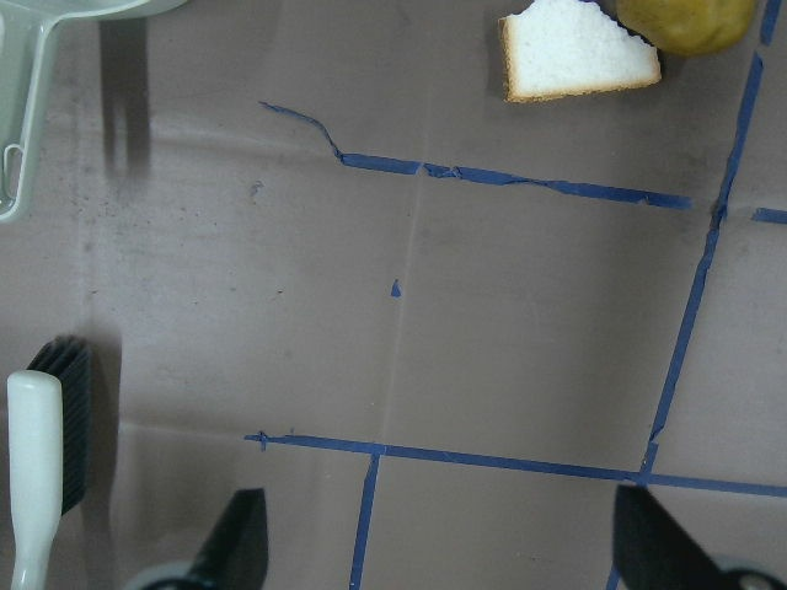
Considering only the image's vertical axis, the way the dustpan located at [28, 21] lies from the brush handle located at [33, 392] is up.
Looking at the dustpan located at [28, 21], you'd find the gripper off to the right in this shot.
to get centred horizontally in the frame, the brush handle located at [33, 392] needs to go right.
